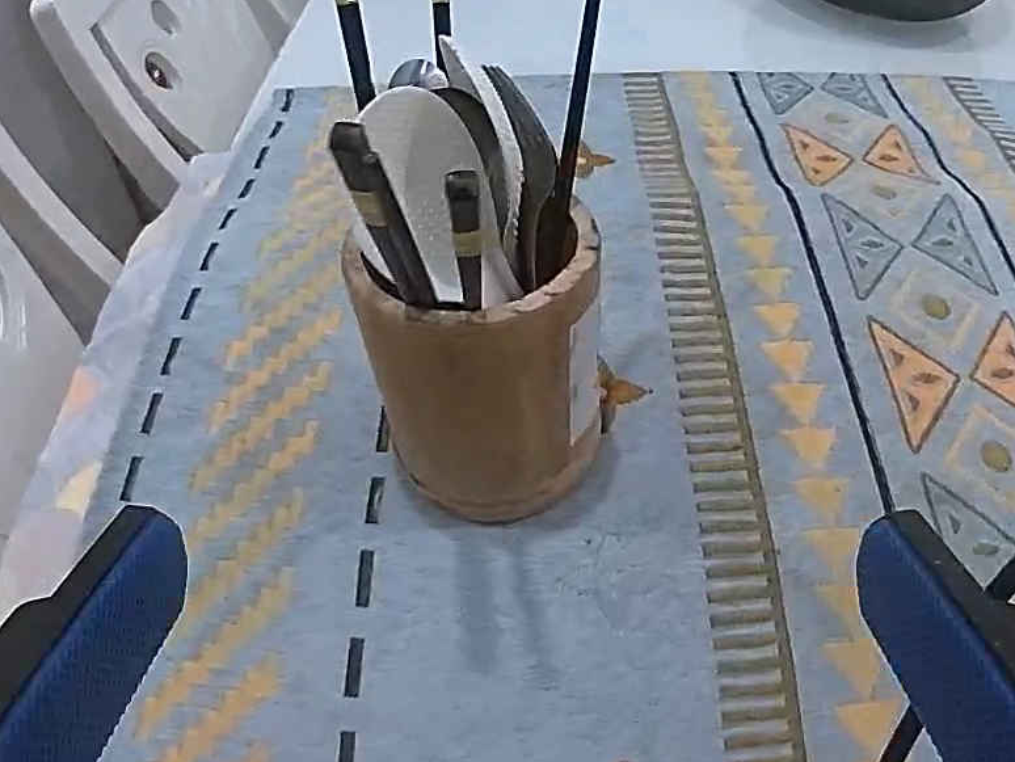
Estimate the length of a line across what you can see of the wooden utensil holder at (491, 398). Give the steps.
Physical span ≈ 8.3 cm
Edges: (378, 386), (596, 356)
Apparent span = √((596 - 378)² + (386 - 356)²) = 220 px
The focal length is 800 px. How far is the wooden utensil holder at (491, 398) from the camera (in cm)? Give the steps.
Distance = focal length × physical span / apparent span = 800 × 8.3 / 220 = 30.2 cm
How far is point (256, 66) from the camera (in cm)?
81.9
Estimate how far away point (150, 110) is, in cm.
63.1
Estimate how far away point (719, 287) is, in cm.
43.4
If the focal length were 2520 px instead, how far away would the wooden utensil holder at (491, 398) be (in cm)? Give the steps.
Distance = focal length × physical span / apparent span = 2520 × 8.3 / 220 = 95.1 cm
